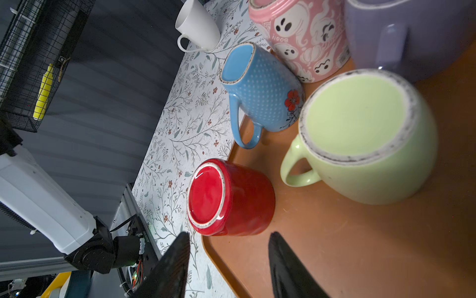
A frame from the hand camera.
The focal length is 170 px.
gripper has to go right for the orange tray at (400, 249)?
yes

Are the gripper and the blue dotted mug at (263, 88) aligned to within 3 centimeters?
no

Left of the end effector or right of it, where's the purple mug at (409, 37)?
Right, no doubt.

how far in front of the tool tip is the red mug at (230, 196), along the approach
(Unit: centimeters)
7.0 centimeters.

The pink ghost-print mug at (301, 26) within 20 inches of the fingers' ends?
yes

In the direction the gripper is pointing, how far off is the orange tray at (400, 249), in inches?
0.9 inches in the pointing direction.

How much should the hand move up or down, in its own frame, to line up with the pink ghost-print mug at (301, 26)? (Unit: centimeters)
It's 11.1 centimeters up.

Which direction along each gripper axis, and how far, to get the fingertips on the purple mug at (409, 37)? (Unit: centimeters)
The gripper should go 13.6 centimeters right, 9.8 centimeters up and 8.1 centimeters forward.

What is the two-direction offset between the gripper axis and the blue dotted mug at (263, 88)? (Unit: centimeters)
It's 4.1 centimeters right and 5.6 centimeters up.

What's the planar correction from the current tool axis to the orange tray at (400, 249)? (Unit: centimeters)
You'd move 14.3 centimeters right and 4.7 centimeters down.

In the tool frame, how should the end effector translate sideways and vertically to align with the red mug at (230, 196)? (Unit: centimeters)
The alignment correction needed for the red mug at (230, 196) in the gripper frame is 0.3 centimeters right and 3.4 centimeters down.

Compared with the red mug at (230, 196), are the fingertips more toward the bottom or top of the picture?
The fingertips are closer to the bottom edge than the red mug at (230, 196).

